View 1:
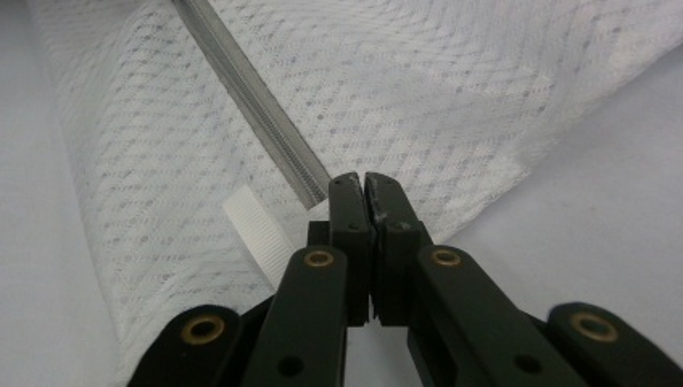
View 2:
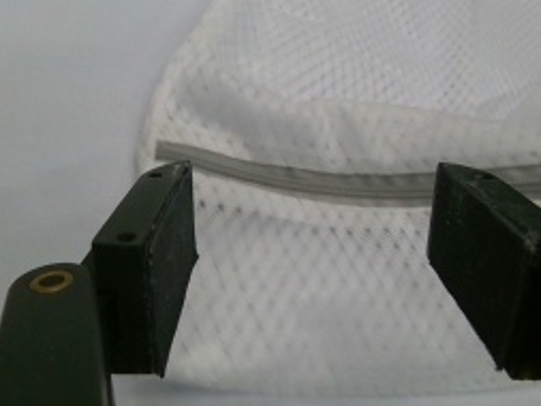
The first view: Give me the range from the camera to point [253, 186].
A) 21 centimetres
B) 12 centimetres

B

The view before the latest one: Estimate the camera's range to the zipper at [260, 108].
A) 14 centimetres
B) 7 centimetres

A

